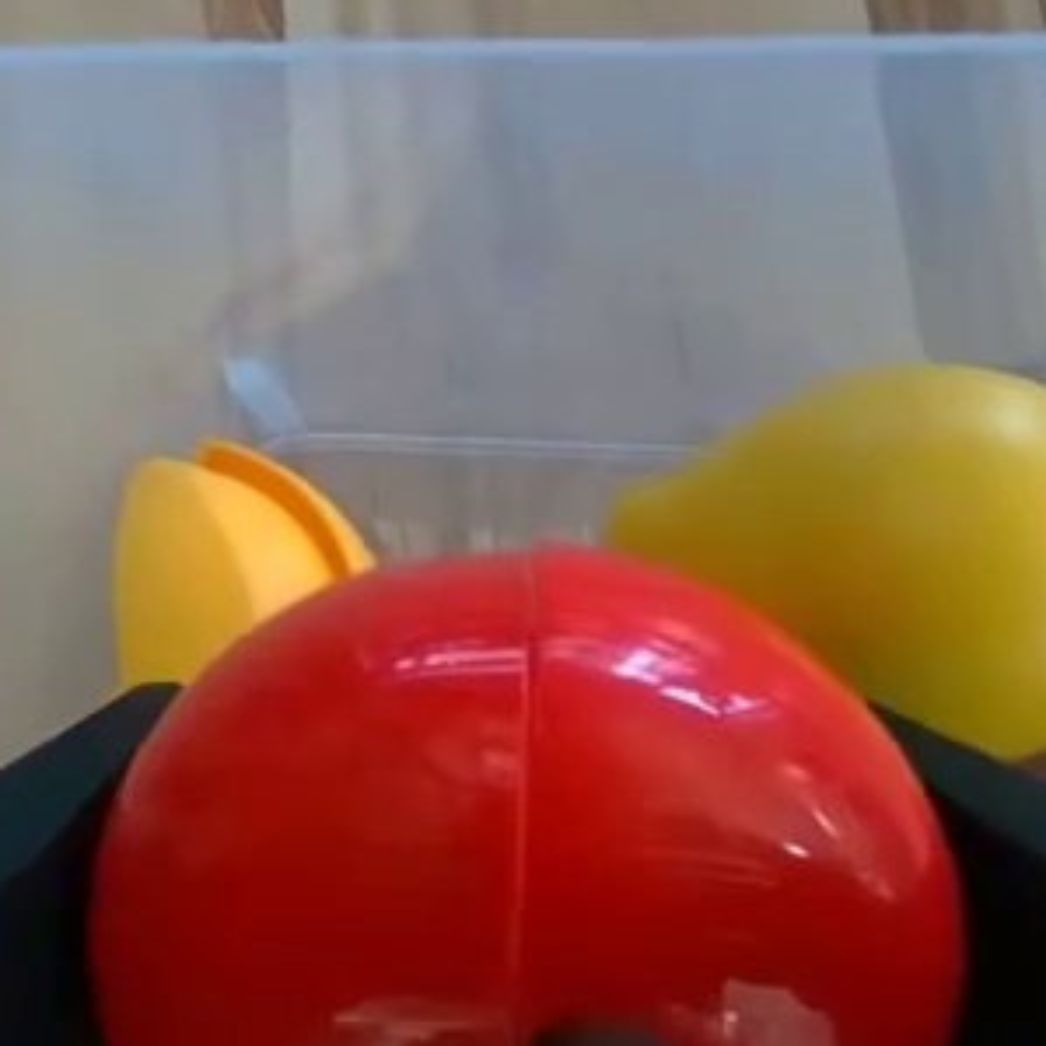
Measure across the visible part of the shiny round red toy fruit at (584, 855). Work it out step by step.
Physical span ≈ 5.4 cm
Edges: (99, 855), (946, 855)
Span in the image = 946 - 99 = 847 px
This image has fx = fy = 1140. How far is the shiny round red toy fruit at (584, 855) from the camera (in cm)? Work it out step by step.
Distance = focal length × physical span / span in the image = 1140 × 5.4 / 847 = 7.3 cm
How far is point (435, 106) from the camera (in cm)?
16.8
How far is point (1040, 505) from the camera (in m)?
0.112
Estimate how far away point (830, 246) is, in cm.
15.7
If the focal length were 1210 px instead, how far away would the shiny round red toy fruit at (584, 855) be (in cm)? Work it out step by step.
Distance = focal length × physical span / span in the image = 1210 × 5.4 / 847 = 7.7 cm
